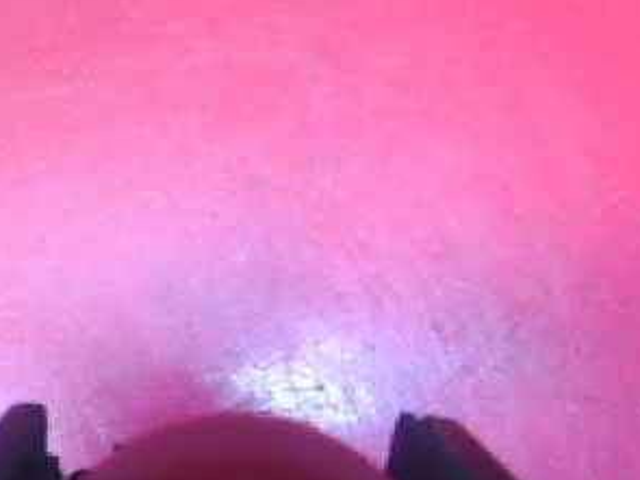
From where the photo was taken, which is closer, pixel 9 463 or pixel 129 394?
pixel 9 463

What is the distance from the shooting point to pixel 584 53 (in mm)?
204

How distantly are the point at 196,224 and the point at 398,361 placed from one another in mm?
43

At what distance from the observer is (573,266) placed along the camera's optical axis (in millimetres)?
196

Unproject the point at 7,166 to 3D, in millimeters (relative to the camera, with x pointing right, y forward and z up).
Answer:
(-56, 186, 13)

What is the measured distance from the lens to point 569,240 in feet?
0.646

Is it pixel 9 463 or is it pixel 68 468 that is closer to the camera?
pixel 9 463

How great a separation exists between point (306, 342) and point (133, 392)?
0.103ft

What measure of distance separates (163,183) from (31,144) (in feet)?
0.081

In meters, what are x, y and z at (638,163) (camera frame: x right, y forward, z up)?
(0.058, 0.201, 0.014)

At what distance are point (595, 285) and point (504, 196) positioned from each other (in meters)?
0.023

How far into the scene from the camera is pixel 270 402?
0.184 metres

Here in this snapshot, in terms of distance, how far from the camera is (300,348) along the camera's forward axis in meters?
0.186

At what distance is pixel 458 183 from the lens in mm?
196

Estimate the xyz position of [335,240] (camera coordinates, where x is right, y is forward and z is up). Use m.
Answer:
(0.003, 0.191, 0.000)

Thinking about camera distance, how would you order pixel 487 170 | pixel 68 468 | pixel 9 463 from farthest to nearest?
pixel 487 170 > pixel 68 468 > pixel 9 463

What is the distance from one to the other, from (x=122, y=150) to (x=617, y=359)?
96 mm

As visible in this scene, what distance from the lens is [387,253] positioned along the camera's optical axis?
19.2 centimetres

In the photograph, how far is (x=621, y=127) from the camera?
0.664 feet

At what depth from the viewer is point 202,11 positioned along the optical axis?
197mm

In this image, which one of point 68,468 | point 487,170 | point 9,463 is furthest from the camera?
point 487,170

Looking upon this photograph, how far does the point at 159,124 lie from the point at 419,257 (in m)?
0.053

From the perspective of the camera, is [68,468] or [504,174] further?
[504,174]
